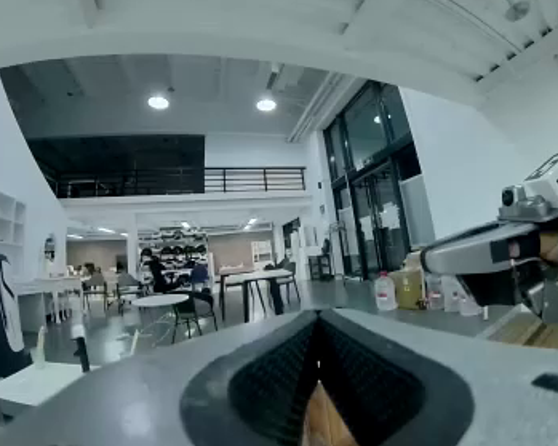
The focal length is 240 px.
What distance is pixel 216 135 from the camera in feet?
24.600

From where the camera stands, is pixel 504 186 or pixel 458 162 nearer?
pixel 504 186

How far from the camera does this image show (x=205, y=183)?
739.4 cm

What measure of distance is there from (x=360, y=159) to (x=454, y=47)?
159.89 inches

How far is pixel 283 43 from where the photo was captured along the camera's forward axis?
1407 millimetres

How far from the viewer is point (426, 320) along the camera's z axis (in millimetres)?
2463

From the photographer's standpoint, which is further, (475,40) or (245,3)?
(475,40)

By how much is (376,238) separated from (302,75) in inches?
183.27

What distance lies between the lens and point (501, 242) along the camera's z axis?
0.508 feet

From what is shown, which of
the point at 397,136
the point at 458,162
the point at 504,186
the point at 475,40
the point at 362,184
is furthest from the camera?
the point at 362,184

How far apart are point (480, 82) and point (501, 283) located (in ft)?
10.896

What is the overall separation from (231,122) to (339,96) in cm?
382.7

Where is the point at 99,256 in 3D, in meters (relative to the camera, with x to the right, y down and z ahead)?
(-7.573, 1.566, 9.309)

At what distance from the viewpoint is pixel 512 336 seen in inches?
61.32

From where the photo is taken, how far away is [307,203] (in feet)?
25.104

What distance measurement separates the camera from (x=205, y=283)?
665.0 centimetres

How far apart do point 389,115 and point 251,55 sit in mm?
3990

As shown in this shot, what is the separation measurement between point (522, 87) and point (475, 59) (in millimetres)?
652

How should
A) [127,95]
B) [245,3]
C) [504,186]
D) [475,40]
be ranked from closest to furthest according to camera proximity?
[245,3], [475,40], [504,186], [127,95]

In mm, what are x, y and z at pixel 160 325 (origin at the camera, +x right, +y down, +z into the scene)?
(-1892, 1644, 3654)

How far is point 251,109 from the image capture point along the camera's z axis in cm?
763.1

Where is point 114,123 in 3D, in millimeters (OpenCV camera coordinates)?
(-5246, -2922, 6561)

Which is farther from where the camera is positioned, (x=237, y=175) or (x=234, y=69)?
(x=237, y=175)
